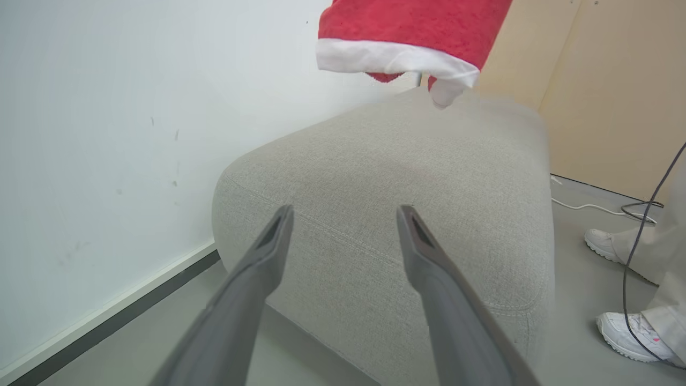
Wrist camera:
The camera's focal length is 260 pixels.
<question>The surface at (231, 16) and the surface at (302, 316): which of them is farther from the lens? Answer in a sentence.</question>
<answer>Of the surface at (231, 16) and the surface at (302, 316), the one farther from the camera is the surface at (231, 16).</answer>
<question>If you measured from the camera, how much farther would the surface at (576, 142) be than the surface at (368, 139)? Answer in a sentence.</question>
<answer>Relative to the surface at (368, 139), the surface at (576, 142) is further back by 65.2 cm.</answer>
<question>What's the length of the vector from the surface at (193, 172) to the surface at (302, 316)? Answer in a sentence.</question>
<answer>The estimated distance from the surface at (302, 316) to the surface at (193, 172) is 37.8 cm.</answer>
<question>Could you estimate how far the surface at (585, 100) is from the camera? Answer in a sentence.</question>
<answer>Relative to the camera, the surface at (585, 100) sits at a depth of 109.6 cm.</answer>
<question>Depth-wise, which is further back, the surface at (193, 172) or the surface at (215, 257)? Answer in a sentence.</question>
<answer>Of the surface at (193, 172) and the surface at (215, 257), the one sitting further away is the surface at (215, 257).</answer>
